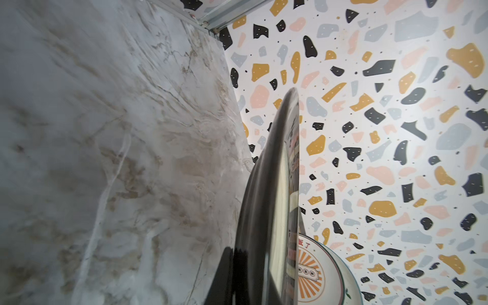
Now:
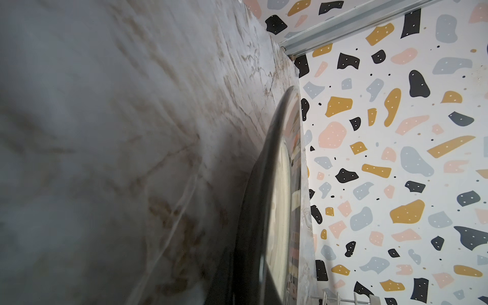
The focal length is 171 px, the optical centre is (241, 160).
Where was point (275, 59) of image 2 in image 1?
[190, 40]
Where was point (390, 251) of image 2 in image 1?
[310, 176]
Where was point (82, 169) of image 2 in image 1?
[56, 133]
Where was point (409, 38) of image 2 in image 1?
[299, 9]
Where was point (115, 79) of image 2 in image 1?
[58, 83]
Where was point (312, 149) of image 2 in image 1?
[247, 110]
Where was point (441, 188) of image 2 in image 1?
[332, 123]
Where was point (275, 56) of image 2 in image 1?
[189, 37]
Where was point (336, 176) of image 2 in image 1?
[268, 129]
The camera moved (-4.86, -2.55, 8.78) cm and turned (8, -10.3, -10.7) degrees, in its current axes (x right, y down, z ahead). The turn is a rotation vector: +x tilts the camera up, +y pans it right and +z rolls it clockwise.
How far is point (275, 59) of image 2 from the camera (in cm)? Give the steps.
In image 1: (190, 40)
Lens distortion: small, but non-square pixels can throw off triangulation
Estimated depth ≈ 25.7 cm
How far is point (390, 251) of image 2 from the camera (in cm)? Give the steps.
In image 1: (310, 176)
Lens distortion: small, but non-square pixels can throw off triangulation
Estimated depth ≈ 37.9 cm
